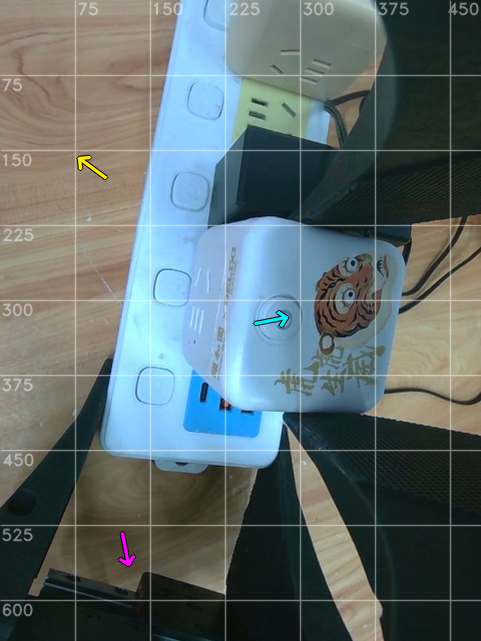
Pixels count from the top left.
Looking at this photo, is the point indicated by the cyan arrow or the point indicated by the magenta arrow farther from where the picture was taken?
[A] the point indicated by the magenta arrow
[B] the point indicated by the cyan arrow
A

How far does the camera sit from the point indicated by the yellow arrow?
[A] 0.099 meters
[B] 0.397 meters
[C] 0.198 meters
C

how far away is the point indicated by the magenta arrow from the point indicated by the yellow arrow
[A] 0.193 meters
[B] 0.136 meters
A

